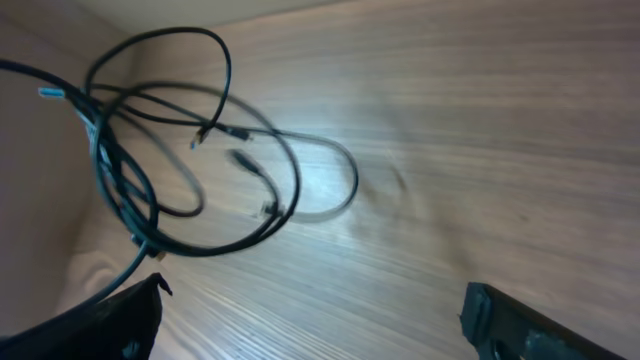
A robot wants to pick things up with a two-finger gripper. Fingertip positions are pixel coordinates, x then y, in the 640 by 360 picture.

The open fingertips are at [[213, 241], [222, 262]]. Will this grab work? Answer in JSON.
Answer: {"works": true}

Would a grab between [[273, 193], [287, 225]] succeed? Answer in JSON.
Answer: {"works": false, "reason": "off_balance"}

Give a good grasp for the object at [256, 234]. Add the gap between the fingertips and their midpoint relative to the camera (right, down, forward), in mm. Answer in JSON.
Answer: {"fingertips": [[256, 220], [269, 253]], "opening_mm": 60, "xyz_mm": [-84, 89, 508]}

